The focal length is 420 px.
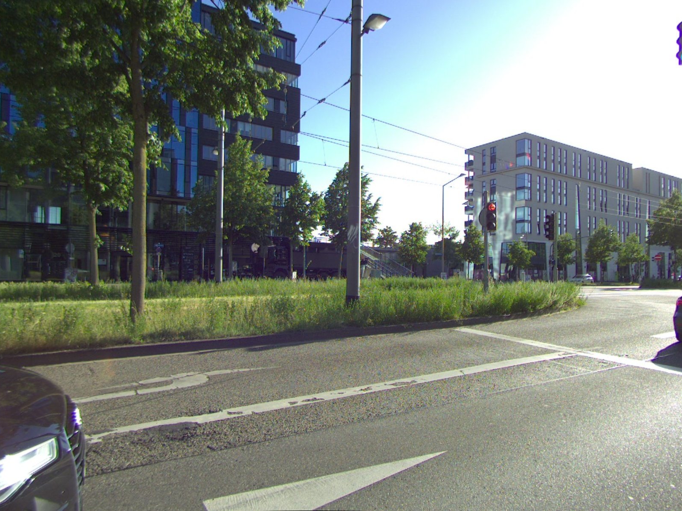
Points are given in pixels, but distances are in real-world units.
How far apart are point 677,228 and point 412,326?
50.6m

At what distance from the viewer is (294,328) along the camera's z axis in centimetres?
813

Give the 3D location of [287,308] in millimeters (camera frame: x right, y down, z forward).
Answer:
(-1151, 1064, 8785)

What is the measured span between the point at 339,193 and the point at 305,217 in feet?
55.8

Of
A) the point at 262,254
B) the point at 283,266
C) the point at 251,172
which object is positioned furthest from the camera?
the point at 283,266

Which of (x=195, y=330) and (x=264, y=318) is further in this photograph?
(x=264, y=318)

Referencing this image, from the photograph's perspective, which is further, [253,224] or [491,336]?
[253,224]

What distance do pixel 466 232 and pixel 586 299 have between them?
1145 inches

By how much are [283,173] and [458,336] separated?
42.9 metres

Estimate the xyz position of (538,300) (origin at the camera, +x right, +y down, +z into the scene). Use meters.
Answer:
(6.24, 1.37, 13.67)

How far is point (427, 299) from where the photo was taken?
34.3 feet

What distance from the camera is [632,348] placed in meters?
8.00

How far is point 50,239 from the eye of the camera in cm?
3613

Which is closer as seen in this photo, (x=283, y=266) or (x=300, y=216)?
(x=300, y=216)

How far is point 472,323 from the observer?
34.5 feet

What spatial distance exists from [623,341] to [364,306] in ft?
17.2

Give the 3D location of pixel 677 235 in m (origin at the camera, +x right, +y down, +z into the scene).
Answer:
(35.65, -2.08, 46.77)

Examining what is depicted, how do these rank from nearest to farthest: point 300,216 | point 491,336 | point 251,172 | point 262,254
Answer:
point 491,336, point 300,216, point 251,172, point 262,254

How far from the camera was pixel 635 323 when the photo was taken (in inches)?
442

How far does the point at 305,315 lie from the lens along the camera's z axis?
8.97m

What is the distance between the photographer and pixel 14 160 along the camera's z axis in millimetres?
13512

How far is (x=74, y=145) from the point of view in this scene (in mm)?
15256

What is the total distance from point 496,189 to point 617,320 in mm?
72590
